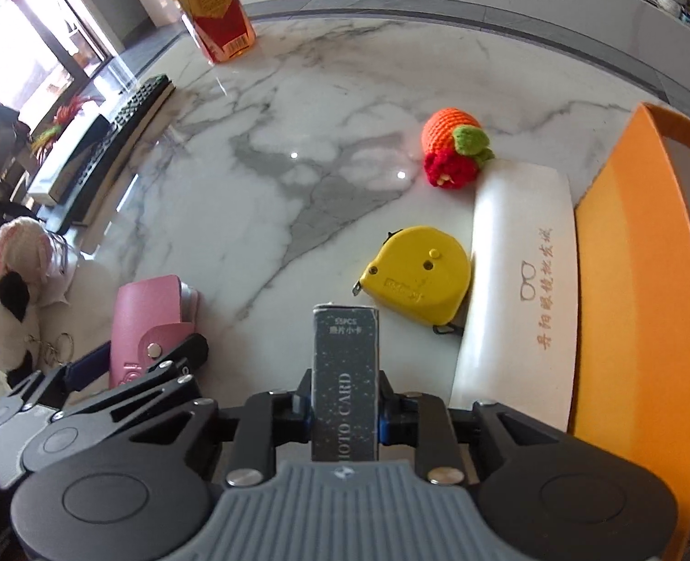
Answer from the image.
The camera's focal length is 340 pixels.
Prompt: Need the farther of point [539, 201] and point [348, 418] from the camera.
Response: Point [539, 201].

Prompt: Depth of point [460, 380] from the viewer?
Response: Approximately 156 millimetres.

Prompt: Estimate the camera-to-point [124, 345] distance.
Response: Approximately 187 millimetres.

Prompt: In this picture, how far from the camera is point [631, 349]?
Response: Approximately 90 millimetres.

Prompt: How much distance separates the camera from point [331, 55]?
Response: Approximately 299 millimetres.

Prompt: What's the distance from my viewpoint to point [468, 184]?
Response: Approximately 212 millimetres.

